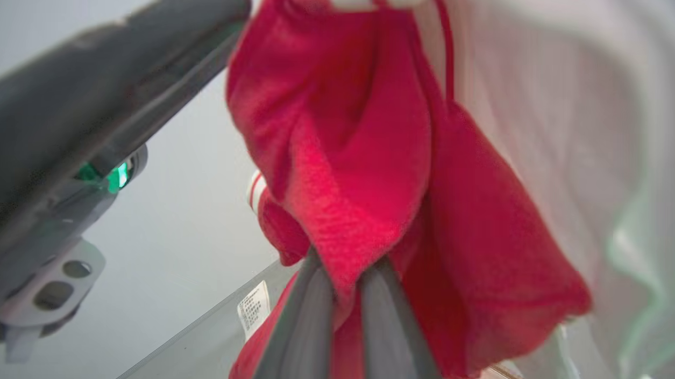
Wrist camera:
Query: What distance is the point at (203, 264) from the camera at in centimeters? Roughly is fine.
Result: I'd estimate 66 centimetres.
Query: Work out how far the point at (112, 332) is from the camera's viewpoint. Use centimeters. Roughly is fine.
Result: I'd estimate 57 centimetres.
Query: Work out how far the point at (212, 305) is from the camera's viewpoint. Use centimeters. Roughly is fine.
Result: It's roughly 71 centimetres from the lens.
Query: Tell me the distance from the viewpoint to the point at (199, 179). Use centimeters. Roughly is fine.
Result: I'd say 61 centimetres.
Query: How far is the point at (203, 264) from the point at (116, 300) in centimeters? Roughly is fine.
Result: Roughly 19 centimetres in a straight line.
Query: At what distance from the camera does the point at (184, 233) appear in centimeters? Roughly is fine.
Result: The depth is 62 centimetres.
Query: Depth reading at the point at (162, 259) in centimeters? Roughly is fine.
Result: 60 centimetres from the camera.
